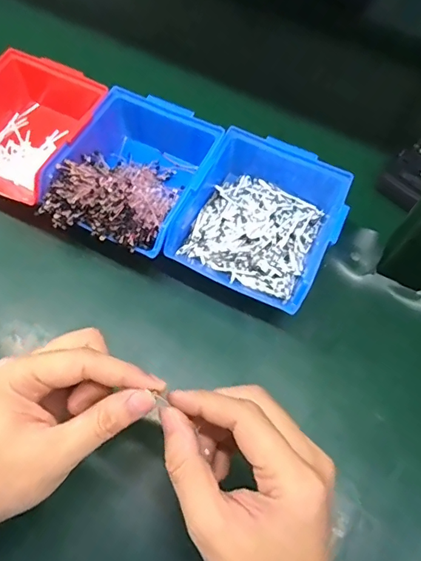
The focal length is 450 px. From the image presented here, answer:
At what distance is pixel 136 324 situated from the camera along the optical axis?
0.41m

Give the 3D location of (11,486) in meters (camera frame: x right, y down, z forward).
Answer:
(-0.104, 0.107, 0.243)

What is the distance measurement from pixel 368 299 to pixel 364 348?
4.5 cm

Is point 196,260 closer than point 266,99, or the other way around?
point 196,260

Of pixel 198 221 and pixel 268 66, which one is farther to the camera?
pixel 268 66

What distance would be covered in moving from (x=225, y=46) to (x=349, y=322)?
579 mm

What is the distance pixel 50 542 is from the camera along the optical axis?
1.093 feet

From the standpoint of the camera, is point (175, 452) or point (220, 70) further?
point (220, 70)

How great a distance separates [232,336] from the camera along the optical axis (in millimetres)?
399

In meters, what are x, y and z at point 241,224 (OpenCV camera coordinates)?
(0.029, -0.052, 0.415)

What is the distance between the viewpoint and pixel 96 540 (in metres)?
0.34

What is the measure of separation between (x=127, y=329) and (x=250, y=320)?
0.11 meters

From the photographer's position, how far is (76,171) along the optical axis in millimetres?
387

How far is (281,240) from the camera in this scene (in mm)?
407

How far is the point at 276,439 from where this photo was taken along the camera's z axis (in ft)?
0.78

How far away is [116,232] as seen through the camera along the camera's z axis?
37.4cm

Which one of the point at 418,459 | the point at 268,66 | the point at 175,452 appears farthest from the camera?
the point at 268,66

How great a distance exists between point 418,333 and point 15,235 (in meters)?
0.38

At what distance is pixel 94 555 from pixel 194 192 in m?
0.28

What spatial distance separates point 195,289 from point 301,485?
0.700ft

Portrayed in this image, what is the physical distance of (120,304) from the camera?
1.355 ft

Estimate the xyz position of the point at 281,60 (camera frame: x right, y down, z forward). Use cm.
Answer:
(12.4, -38.0, 75.1)

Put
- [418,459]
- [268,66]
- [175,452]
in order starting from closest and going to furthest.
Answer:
1. [175,452]
2. [418,459]
3. [268,66]
